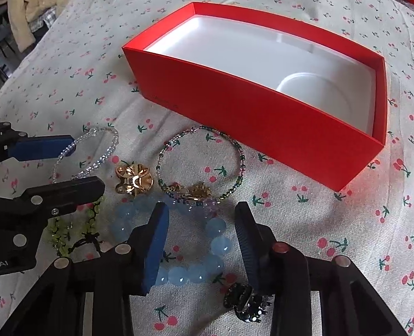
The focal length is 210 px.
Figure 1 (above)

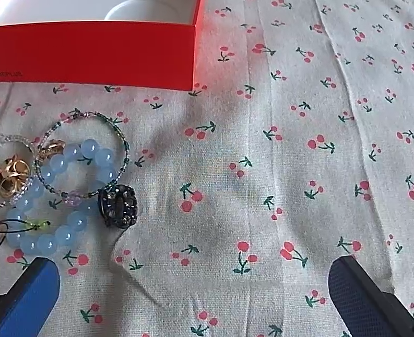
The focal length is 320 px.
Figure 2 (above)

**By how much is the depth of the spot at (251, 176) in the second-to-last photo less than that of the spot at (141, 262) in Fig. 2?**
0.022 m

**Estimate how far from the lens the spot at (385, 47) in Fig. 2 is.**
about 0.254 m

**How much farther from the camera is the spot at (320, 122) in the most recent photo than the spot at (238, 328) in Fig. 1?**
0.116 m

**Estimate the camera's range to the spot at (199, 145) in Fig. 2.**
about 0.191 m

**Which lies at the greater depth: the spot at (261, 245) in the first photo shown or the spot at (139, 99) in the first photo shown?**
the spot at (139, 99) in the first photo shown

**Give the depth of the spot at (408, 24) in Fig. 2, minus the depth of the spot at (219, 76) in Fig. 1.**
0.170 m

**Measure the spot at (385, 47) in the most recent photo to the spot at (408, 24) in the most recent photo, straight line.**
about 0.069 m

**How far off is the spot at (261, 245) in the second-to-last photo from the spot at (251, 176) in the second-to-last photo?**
about 0.059 m

